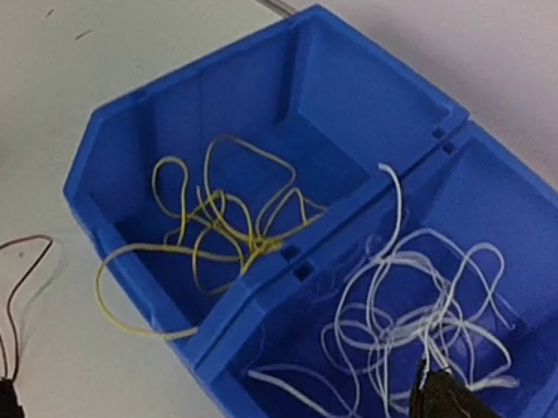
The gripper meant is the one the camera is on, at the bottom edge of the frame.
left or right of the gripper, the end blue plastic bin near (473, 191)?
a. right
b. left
a
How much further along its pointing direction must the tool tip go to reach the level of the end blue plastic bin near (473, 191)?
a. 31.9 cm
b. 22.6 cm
b
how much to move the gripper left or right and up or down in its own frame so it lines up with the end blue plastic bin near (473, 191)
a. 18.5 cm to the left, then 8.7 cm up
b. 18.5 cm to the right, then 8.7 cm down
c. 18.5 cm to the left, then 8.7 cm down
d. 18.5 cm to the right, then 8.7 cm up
b
